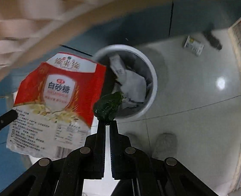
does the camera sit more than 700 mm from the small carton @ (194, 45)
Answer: no
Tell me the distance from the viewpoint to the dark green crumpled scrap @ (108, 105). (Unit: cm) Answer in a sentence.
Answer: Measured from the camera, the dark green crumpled scrap @ (108, 105) is 11.8 cm away.
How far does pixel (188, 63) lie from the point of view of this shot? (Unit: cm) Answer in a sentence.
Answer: Along the camera's viewing axis, pixel (188, 63) is 56.0 cm out.
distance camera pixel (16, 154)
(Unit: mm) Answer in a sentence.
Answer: From the lens, pixel (16, 154) is about 871 mm away.
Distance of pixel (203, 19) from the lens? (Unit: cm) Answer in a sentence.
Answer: From the viewpoint of this photo, pixel (203, 19) is 36.8 cm away.
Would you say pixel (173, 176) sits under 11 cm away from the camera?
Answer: yes
